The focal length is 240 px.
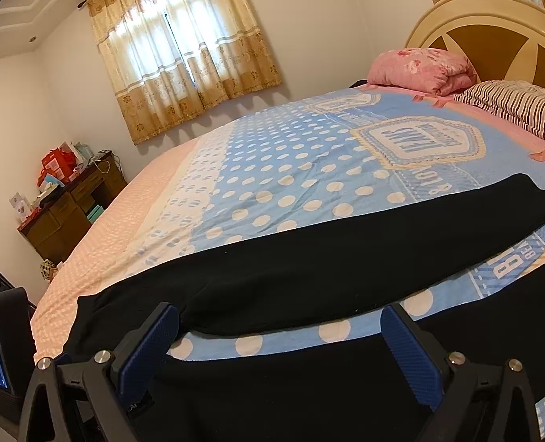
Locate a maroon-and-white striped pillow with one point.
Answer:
[533, 116]

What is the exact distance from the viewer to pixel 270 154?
25.33 inches

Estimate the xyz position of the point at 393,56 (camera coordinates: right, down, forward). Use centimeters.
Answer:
(59.9, -84.3, 91.2)

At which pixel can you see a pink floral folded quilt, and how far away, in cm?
[423,68], 75.4 cm

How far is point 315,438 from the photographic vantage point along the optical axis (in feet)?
0.42

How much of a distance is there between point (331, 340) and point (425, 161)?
0.37 m

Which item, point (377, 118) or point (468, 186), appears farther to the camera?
point (377, 118)

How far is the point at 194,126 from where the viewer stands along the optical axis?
2091 mm

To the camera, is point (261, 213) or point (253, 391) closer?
point (253, 391)

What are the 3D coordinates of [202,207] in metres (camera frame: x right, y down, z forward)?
(-0.151, -0.030, 0.517)

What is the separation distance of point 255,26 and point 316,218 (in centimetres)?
206.5

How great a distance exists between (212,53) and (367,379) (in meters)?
2.28

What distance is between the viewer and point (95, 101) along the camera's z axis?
1.76 m

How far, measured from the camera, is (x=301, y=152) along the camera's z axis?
1.907 ft

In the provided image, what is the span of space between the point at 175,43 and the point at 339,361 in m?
2.39

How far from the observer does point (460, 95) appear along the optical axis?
627mm

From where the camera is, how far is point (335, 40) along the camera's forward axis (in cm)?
168.0

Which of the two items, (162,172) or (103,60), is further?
(103,60)

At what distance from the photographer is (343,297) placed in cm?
23.2
